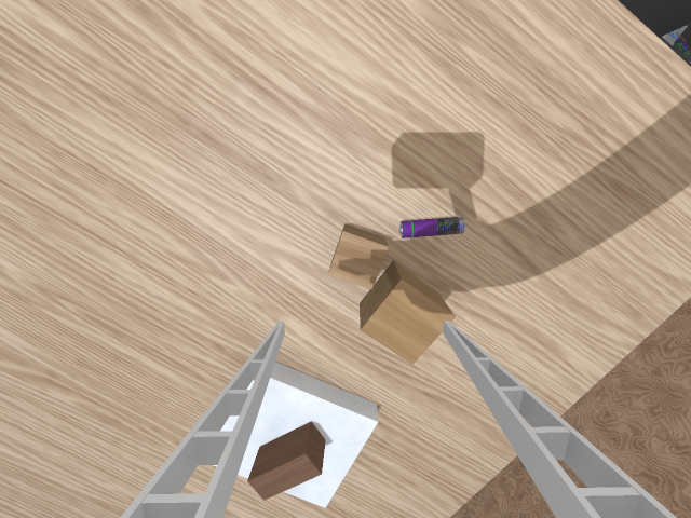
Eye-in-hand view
d(the box at column 327, row 414, the spot at pixel column 526, row 314): 20.5 cm.
the cube at column 358, row 257 depth (from camera): 22.7 cm.
the box at column 327, row 414 z distance from camera: 28.0 cm.
the spot at pixel column 526, row 287 z distance from camera: 26.7 cm.
